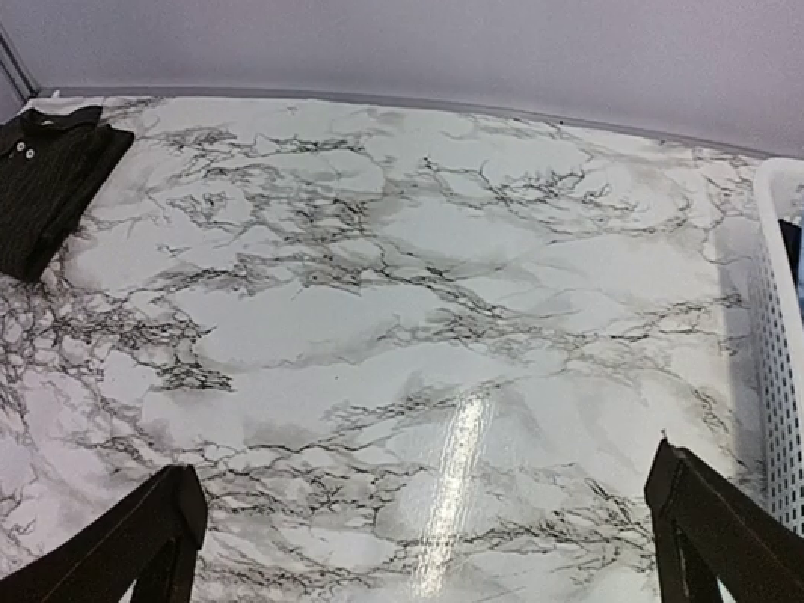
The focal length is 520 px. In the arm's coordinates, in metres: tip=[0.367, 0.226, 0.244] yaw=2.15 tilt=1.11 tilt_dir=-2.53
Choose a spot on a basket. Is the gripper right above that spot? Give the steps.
Basket: at (782, 181)
Going straight down, the gripper lands at: (441, 554)
Offset right in the image ≈ 0.261 m
Offset up in the image ≈ 0.205 m
Image right, in the arm's axes = (cos(yaw), sin(yaw)) = (cos(2.15), sin(2.15)) = (-0.547, 0.837)
Image up, in the arm's axes = (-sin(yaw), cos(yaw)) = (-0.837, -0.547)
Move = offset right × image right + offset up × image up = 0.261 × (-0.547, 0.837) + 0.205 × (-0.837, -0.547) = (-0.314, 0.106) m
New position = tip + move = (0.367, 0.226) + (-0.314, 0.106) = (0.053, 0.332) m
Distance to move = √((-0.314)² + 0.106²) = 0.331 m
Lined up (within 0.02 m)? 0.331 ≥ 0.02, so no
